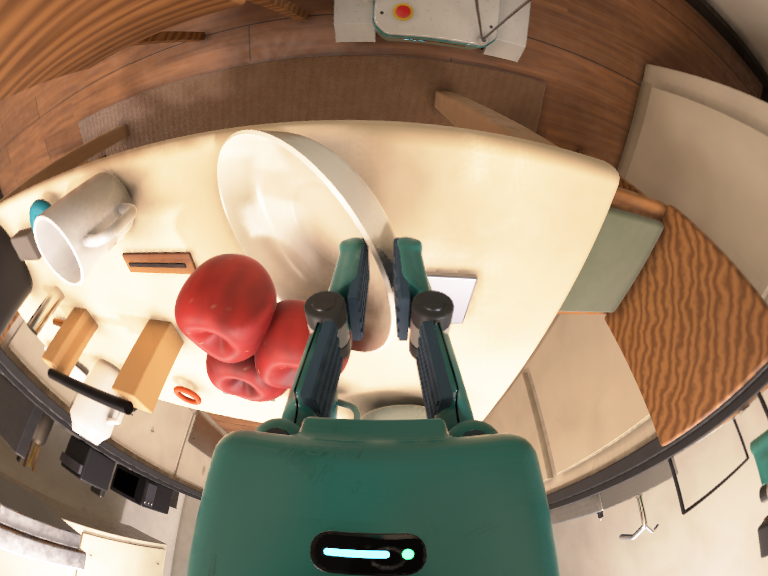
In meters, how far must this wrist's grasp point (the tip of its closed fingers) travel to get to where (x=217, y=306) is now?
0.099

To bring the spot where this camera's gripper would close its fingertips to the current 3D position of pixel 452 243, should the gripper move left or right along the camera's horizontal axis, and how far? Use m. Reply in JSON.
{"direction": "right", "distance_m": 0.065}

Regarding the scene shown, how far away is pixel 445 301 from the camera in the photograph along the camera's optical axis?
10.3cm

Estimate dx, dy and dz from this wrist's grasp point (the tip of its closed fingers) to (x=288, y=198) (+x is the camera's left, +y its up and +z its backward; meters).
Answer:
(0.074, 0.066, -0.085)

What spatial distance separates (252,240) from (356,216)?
169 mm

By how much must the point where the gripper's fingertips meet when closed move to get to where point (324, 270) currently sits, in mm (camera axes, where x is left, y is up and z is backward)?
(50, 10, -118)

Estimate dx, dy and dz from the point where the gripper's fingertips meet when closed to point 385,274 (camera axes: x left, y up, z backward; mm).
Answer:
(-2, 1, -2)

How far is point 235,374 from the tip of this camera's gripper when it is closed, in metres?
0.141

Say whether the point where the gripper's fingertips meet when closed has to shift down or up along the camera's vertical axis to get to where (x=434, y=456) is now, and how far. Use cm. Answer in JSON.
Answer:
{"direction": "down", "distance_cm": 3.7}

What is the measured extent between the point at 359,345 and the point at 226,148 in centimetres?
17.1

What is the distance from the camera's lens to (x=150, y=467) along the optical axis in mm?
1544

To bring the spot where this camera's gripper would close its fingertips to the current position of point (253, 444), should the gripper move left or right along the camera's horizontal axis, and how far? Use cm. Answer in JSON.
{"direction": "left", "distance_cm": 2.5}

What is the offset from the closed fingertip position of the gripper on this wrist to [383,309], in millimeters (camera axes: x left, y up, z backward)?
(-1, -21, -77)

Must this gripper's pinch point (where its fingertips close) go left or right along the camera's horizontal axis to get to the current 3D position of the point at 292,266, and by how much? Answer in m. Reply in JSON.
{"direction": "left", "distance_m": 0.085}

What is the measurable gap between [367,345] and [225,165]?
0.170 meters

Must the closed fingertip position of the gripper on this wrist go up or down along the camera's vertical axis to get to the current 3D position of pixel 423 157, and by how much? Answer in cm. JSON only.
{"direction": "up", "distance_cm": 9.6}

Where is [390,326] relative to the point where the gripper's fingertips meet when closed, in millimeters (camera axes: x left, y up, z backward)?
(-5, -27, -30)

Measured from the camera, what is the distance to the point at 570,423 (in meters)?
1.072

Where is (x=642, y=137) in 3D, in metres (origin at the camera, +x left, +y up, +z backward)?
(-0.907, 0.528, -0.668)

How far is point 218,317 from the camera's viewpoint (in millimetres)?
154
